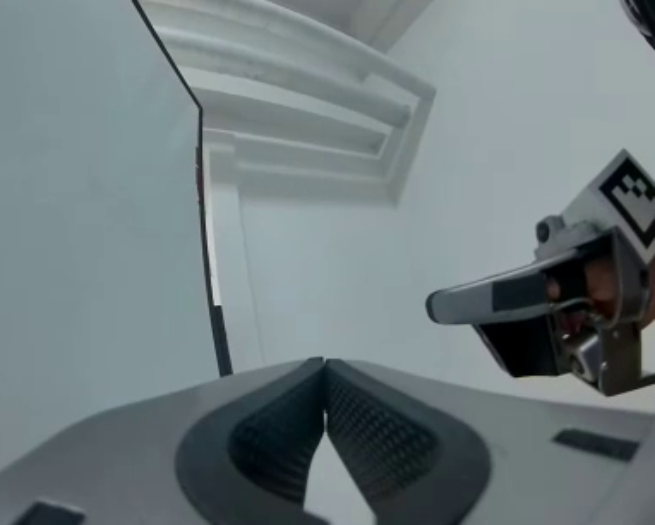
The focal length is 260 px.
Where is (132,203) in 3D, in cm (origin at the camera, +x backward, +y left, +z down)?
(-33.0, 29.6, -8.3)

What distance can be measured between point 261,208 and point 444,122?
98.9 centimetres

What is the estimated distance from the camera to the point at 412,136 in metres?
1.29

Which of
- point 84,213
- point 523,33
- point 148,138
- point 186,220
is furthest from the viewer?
point 523,33

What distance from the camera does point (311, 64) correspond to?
0.94 metres

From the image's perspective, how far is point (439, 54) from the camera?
1.04 meters

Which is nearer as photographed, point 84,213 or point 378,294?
point 84,213

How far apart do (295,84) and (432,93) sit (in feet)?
2.45

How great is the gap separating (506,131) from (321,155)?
0.89 metres

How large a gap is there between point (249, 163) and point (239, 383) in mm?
1113

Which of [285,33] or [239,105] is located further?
[239,105]

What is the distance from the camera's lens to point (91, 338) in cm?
22.0

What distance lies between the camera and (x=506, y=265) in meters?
0.97

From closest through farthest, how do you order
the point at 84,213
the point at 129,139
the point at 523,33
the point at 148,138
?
1. the point at 84,213
2. the point at 129,139
3. the point at 148,138
4. the point at 523,33

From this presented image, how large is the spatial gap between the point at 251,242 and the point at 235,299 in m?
0.23

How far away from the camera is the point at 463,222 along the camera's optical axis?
1.12 metres

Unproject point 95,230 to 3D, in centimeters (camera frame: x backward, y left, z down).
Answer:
(-25.1, 28.5, -3.1)

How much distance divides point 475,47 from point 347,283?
1.28 m

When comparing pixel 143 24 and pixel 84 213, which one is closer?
pixel 84 213

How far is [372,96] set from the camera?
1140 millimetres

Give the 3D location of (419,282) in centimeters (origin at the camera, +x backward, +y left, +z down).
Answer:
(-136.7, -49.6, 11.3)

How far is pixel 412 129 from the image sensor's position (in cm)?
128.2

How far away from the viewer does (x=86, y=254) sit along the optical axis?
23.4cm
